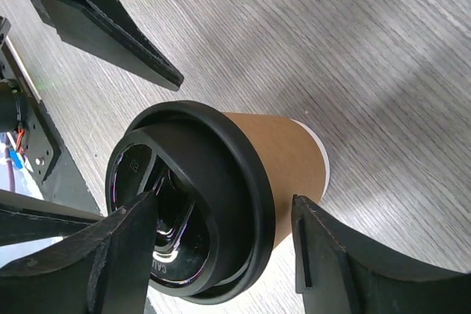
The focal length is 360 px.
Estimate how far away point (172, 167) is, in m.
0.126
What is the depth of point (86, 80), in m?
0.352
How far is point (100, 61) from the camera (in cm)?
33.1
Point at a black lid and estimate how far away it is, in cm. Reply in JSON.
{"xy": [183, 151], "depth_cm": 12.8}
